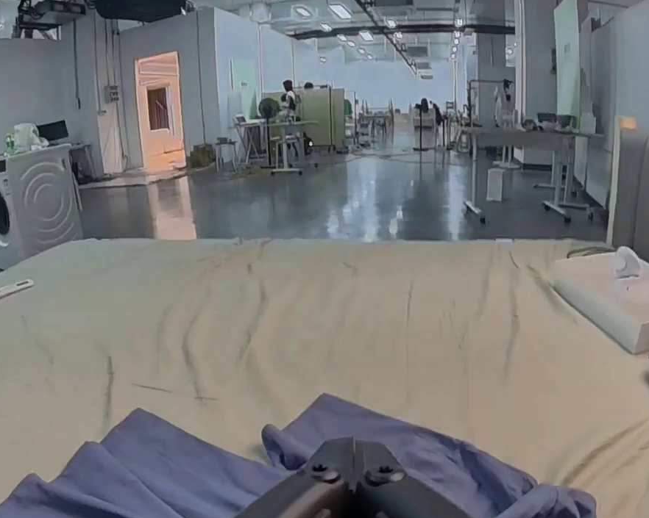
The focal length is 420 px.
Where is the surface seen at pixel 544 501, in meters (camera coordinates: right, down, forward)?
(0.202, 0.227, 0.311)

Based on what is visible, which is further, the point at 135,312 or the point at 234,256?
the point at 234,256

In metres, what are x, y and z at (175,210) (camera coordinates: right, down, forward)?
(-1.608, -0.525, 4.333)

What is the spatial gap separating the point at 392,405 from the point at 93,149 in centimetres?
803.5

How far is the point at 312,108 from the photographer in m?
6.732

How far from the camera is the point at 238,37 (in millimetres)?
6859

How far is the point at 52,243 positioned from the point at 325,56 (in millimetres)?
5774

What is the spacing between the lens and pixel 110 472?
408 mm

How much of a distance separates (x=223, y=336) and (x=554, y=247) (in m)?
0.913

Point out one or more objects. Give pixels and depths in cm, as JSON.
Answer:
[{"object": "bed", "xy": [333, 314], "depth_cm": 79.2}]

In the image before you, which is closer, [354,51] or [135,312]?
[135,312]

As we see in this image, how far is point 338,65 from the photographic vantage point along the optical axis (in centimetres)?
684.2

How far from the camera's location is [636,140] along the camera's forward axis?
2.826 feet

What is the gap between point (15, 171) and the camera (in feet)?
7.430

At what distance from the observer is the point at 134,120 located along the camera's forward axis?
719.4 centimetres

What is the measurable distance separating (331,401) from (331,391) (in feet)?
0.088

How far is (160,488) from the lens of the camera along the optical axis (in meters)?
0.394
